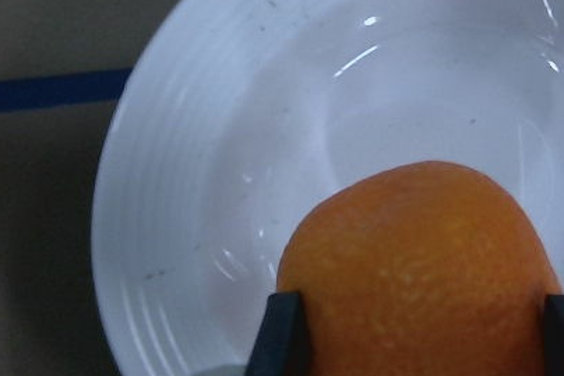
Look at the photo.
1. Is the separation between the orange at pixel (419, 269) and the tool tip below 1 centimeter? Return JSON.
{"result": false}
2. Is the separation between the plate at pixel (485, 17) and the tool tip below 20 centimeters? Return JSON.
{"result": true}
